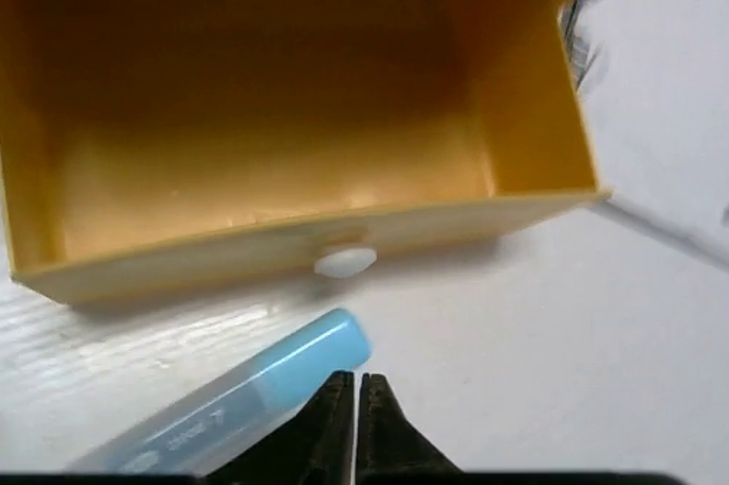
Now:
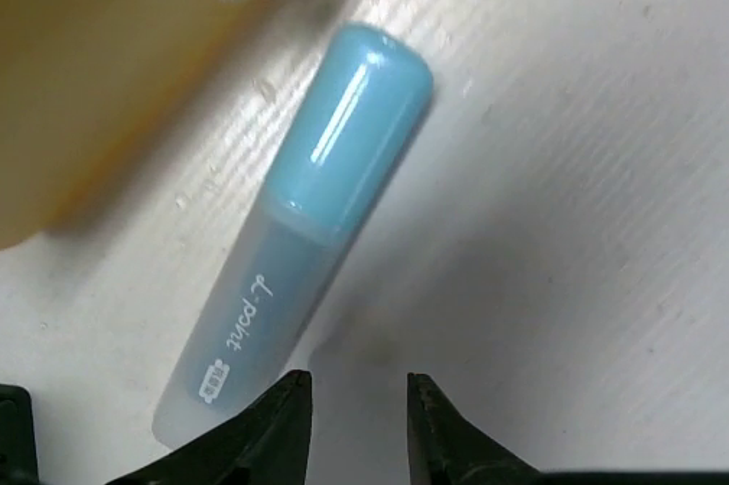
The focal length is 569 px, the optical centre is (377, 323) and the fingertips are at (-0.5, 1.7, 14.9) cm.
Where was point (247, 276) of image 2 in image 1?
[212, 405]
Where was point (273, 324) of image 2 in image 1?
[209, 443]
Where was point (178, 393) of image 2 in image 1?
[93, 466]
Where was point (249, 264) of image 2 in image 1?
[218, 398]
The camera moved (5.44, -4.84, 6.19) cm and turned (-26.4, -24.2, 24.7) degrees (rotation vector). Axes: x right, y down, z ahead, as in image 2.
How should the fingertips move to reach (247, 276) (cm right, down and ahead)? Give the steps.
In image 1: (212, 405)
Lens distortion: small
Corrected for the turn = (212, 405) rotated by (26.4, 24.2, -24.7) degrees = (444, 152)
Parallax in x = 444 - 247 = 197 px
Pixels from centre = 444 - 377 = 67 px
Depth = (focal length × move right - pixels from centre × move ahead) / parallax = (569 × 5.44 - 67 × 6.19) / 197 = (3095.36 - 414.73) / 197 = 2680.63 / 197 = 13.6 cm
Right of the camera = (x - centre x) × depth / focal length = (247 - 377) × 13.6 / 569 = -3.1 cm
Down from the camera = (y - centre y) × depth / focal length = (276 - 323) × 13.6 / 569 = -1.1 cm
Offset = (right, down, depth) - fingertips = (-3.1, -1.1, 13.6) - (-0.5, 1.7, 14.9) = (-2.6, -2.8, -1.3) cm
Between the fingers? no
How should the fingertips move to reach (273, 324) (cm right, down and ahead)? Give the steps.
In image 1: (209, 443)
Lens distortion: small
Corrected for the turn = (209, 443) rotated by (26.4, 24.2, -24.7) degrees = (458, 187)
Parallax in x = 458 - 273 = 185 px
Pixels from centre = 458 - 377 = 81 px
Depth = (focal length × move right - pixels from centre × move ahead) / parallax = (569 × 5.44 - 81 × 6.19) / 185 = (3095.36 - 501.39) / 185 = 2593.97 / 185 = 14.0 cm
Right of the camera = (x - centre x) × depth / focal length = (273 - 377) × 14.0 / 569 = -2.6 cm
Down from the camera = (y - centre y) × depth / focal length = (324 - 323) × 14.0 / 569 = 0.0 cm
Offset = (right, down, depth) - fingertips = (-2.6, 0.0, 14.0) - (-0.5, 1.7, 14.9) = (-2.1, -1.7, -0.9) cm
Between the fingers? maybe
